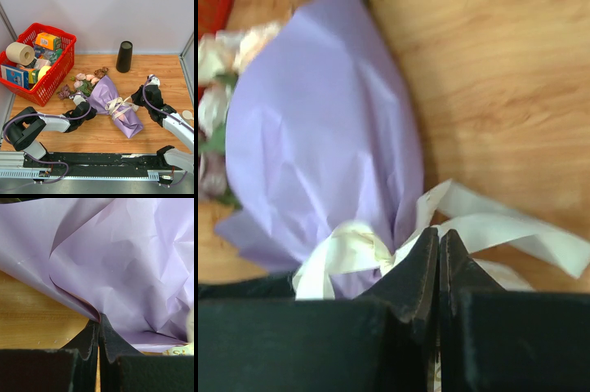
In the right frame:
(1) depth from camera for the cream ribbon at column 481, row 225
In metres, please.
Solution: 0.228 metres
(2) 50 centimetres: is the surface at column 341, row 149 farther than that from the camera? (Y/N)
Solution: N
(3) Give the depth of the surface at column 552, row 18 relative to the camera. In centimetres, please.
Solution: 25.3 centimetres
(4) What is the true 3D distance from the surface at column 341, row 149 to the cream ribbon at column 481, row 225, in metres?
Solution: 0.110 metres
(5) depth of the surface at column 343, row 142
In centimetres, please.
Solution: 25.1 centimetres
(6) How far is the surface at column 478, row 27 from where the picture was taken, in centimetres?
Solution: 28.8 centimetres
